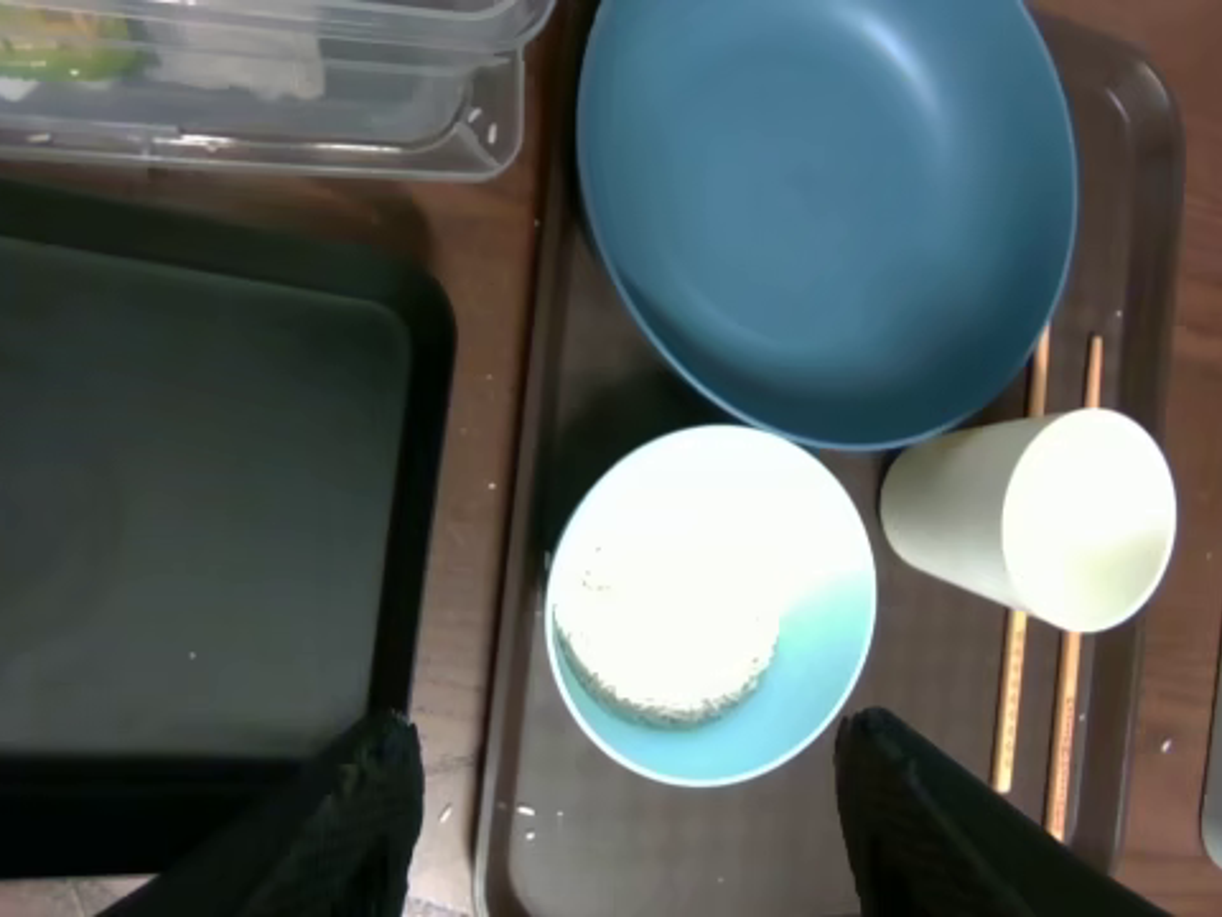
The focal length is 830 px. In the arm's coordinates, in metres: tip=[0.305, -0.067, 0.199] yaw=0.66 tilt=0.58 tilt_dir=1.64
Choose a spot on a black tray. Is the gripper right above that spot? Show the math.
Black tray: at (126, 390)
Where the gripper would land: (418, 563)
Gap right in the picture: about -0.090 m
Gap up in the picture: about 0.055 m
Picture right, in the arm's axes = (cos(yaw), sin(yaw)) = (cos(0.66), sin(0.66)) = (0.790, 0.613)
Picture up, in the arm's axes = (-sin(yaw), cos(yaw)) = (-0.613, 0.790)
Move = gap right * picture right + gap up * picture up = -0.090 * (0.790, 0.613) + 0.055 * (-0.613, 0.790) = (-0.105, -0.012) m
Goal = tip + move = (0.305, -0.067) + (-0.105, -0.012) = (0.200, -0.079) m
Length of the move = sqrt((-0.105)^2 + (-0.012)^2) = 0.106 m
Lined up (within 0.02 m)? 0.106 >= 0.02, so no
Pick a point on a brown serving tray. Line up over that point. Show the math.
Brown serving tray: at (607, 841)
Where the gripper would land: (418, 563)
Gap right in the picture: about 0.071 m
Gap up in the picture: about -0.109 m
Picture right, in the arm's axes = (cos(yaw), sin(yaw)) = (cos(0.66), sin(0.66)) = (0.790, 0.613)
Picture up, in the arm's axes = (-sin(yaw), cos(yaw)) = (-0.613, 0.790)
Move = gap right * picture right + gap up * picture up = 0.071 * (0.790, 0.613) + (-0.109) * (-0.613, 0.790) = (0.123, -0.043) m
Goal = tip + move = (0.305, -0.067) + (0.123, -0.043) = (0.428, -0.110) m
Length of the move = sqrt(0.123^2 + (-0.043)^2) = 0.130 m
Lined up before moving (within 0.02 m)? 0.130 >= 0.02, so no
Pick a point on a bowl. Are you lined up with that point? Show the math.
Bowl: at (721, 492)
Where the gripper would land: (418, 563)
Gap right in the picture: about 0.105 m
Gap up in the picture: about 0.025 m
Picture right, in the arm's axes = (cos(yaw), sin(yaw)) = (cos(0.66), sin(0.66)) = (0.790, 0.613)
Picture up, in the arm's axes = (-sin(yaw), cos(yaw)) = (-0.613, 0.790)
Move = gap right * picture right + gap up * picture up = 0.105 * (0.790, 0.613) + 0.025 * (-0.613, 0.790) = (0.068, 0.084) m
Goal = tip + move = (0.305, -0.067) + (0.068, 0.084) = (0.373, 0.017) m
Length of the move = sqrt(0.068^2 + 0.084^2) = 0.108 m
Lined up (within 0.02 m)? 0.108 >= 0.02, so no
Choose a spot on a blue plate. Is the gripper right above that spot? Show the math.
Blue plate: at (828, 138)
Where the gripper would land: (418, 563)
Gap right in the picture: about 0.159 m
Gap up in the picture: about 0.167 m
Picture right, in the arm's axes = (cos(yaw), sin(yaw)) = (cos(0.66), sin(0.66)) = (0.790, 0.613)
Picture up, in the arm's axes = (-sin(yaw), cos(yaw)) = (-0.613, 0.790)
Move = gap right * picture right + gap up * picture up = 0.159 * (0.790, 0.613) + 0.167 * (-0.613, 0.790) = (0.023, 0.229) m
Goal = tip + move = (0.305, -0.067) + (0.023, 0.229) = (0.328, 0.162) m
Length of the move = sqrt(0.023^2 + 0.229^2) = 0.230 m
Lined up (within 0.02 m)? 0.230 >= 0.02, so no
